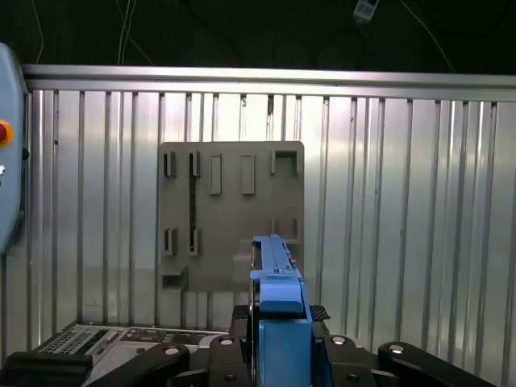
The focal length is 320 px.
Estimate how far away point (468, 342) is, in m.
0.46
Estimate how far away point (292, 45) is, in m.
1.17
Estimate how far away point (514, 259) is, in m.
0.46
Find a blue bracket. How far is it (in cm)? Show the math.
Location: (285, 320)
Edges: (260, 313), (309, 309)
Size in pixels = √((309 - 260)² + (313 - 309)²) = 49 px
Actual size ≈ 2.0 cm
Depth = focal length · actual size / size in pixels = 320 · 2.0 / 49 = 13.1 cm
